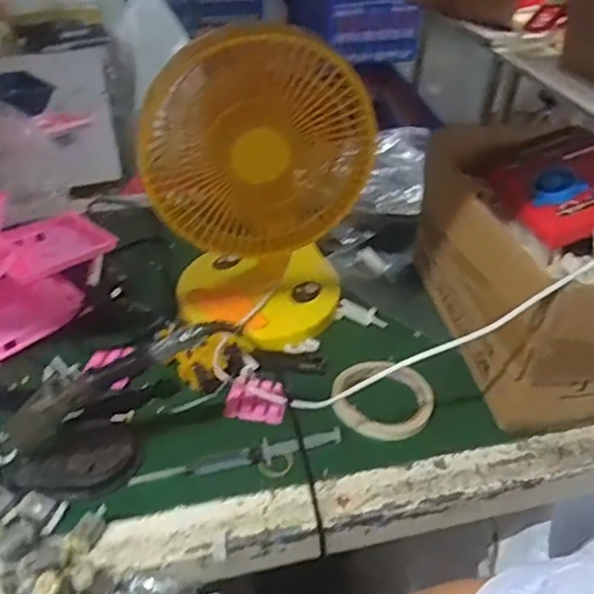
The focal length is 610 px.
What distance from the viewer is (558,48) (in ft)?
4.880

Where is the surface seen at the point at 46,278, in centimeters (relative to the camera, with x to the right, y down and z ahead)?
(-28.8, -2.2, 69.6)

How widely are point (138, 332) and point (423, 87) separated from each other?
220.2 cm

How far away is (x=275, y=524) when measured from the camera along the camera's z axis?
19.74 inches

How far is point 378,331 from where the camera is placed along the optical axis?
703 mm

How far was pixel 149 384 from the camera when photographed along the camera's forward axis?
634 mm

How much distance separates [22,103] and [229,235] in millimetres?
770

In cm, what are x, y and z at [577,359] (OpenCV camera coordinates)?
(24.4, 5.4, 52.7)

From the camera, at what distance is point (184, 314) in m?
0.703

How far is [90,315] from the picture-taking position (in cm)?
69.1

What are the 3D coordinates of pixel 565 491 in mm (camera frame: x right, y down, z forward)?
(249, 180, 563)

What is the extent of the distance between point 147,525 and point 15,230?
0.476m

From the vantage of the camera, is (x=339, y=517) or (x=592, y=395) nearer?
(x=339, y=517)

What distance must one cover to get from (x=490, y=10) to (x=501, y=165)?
120.8cm

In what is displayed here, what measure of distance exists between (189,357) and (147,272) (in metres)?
0.198

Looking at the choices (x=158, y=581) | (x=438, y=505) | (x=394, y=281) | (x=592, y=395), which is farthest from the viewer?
(x=394, y=281)

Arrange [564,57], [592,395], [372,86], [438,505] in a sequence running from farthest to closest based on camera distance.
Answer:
[372,86] → [564,57] → [592,395] → [438,505]

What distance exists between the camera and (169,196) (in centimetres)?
57.4

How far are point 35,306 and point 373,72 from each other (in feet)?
5.700

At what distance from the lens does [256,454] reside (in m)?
0.561

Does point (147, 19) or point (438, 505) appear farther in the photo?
point (147, 19)

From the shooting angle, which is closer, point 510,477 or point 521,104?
point 510,477

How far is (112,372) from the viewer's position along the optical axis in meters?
0.478
